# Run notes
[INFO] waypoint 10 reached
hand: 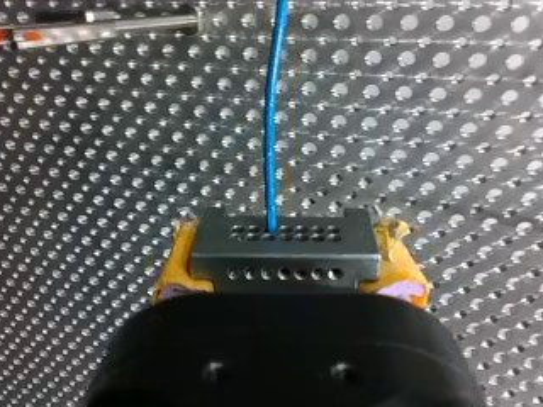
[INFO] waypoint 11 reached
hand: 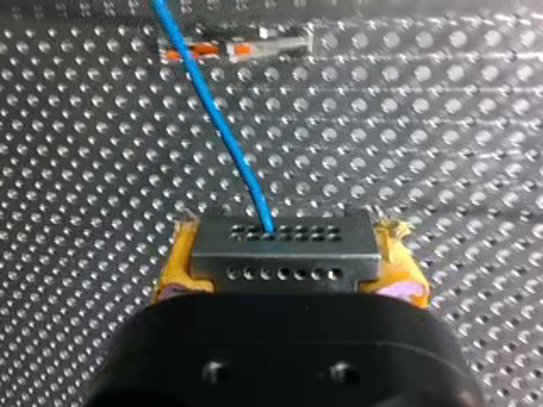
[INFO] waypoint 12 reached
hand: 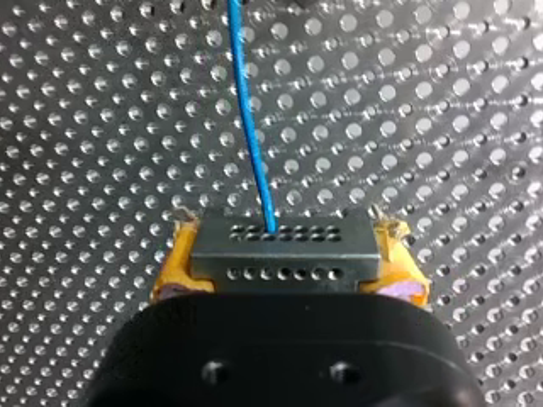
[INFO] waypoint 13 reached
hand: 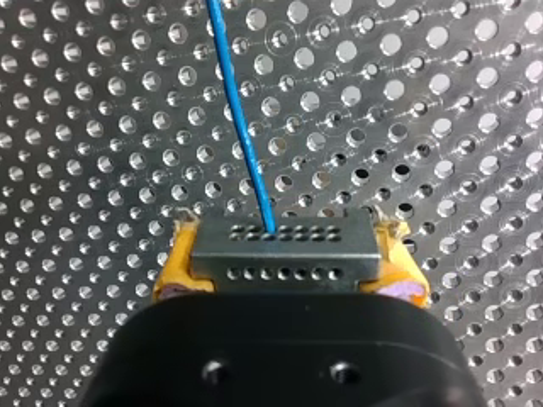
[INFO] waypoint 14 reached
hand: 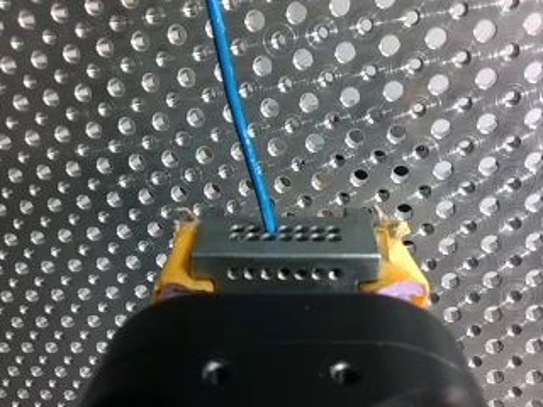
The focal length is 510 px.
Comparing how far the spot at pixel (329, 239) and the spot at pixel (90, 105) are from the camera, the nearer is the spot at pixel (329, 239).
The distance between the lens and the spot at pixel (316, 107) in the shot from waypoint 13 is 247 millimetres.
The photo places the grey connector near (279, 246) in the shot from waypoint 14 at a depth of 120 millimetres.
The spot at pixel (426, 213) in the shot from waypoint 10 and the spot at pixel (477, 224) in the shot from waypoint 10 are 33 millimetres apart.
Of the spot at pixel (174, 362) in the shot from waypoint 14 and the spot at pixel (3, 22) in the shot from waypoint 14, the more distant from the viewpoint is the spot at pixel (3, 22) in the shot from waypoint 14.
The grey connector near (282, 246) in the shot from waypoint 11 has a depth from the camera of 119 millimetres.
